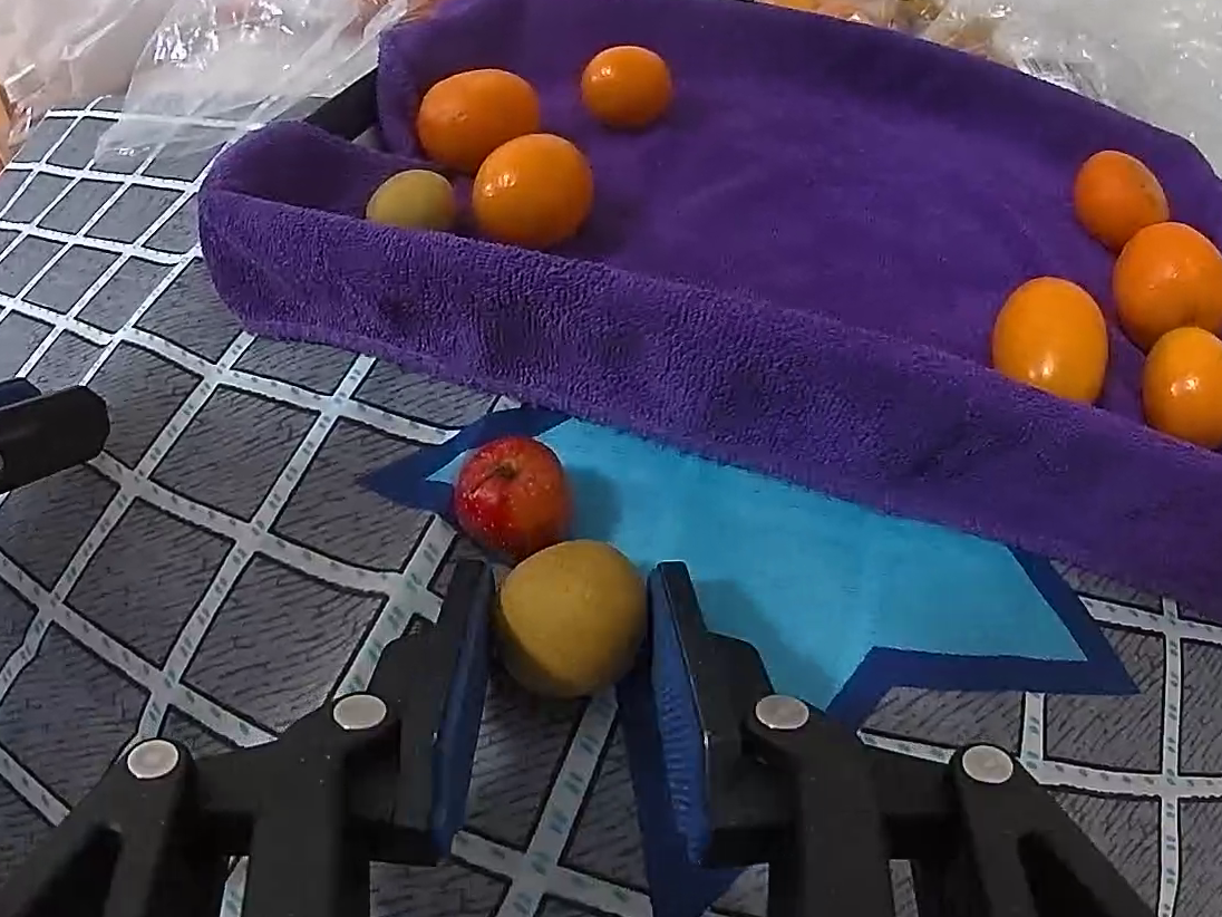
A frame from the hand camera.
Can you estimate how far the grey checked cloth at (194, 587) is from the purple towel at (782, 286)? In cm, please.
~16 cm.
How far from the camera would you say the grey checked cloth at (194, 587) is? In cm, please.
~13 cm.
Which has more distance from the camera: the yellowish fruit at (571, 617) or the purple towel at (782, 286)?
The purple towel.
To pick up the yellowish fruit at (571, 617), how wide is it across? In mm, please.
~24 mm.
